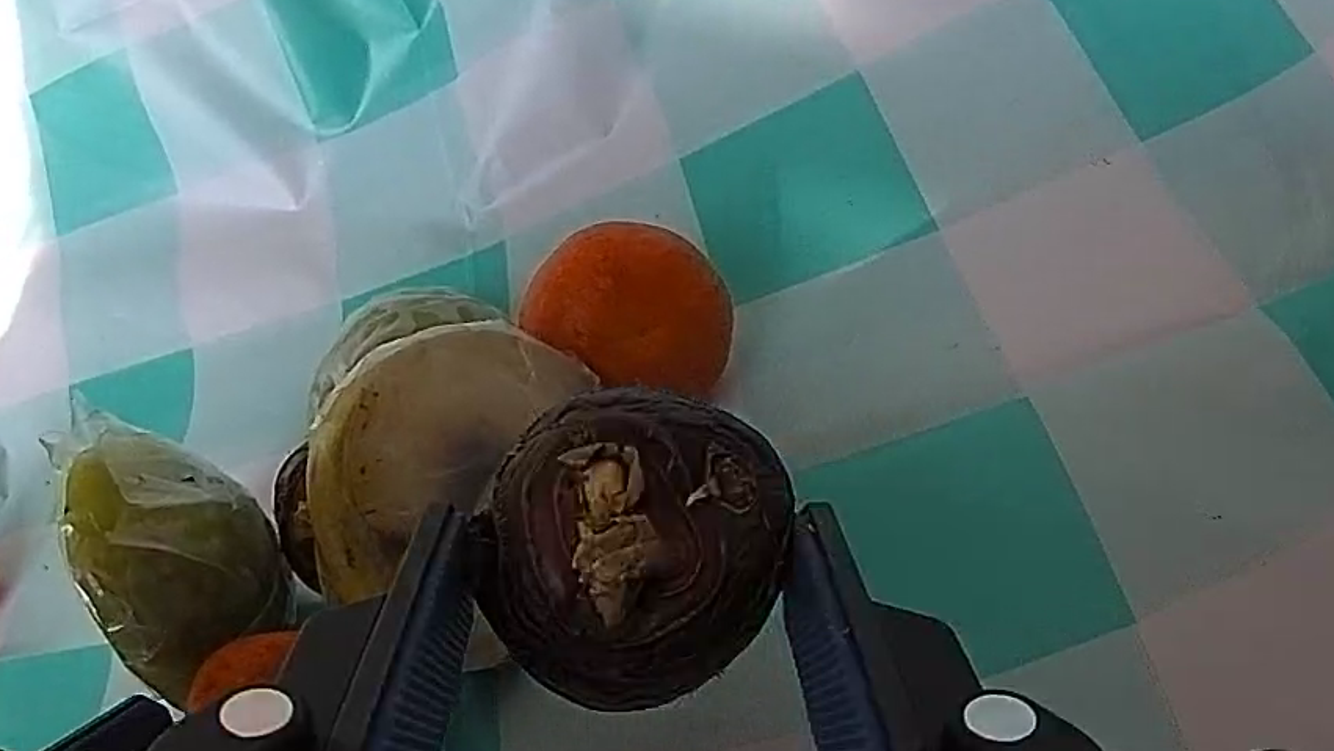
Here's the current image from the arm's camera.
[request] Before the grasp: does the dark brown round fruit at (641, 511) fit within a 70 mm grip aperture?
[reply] Yep
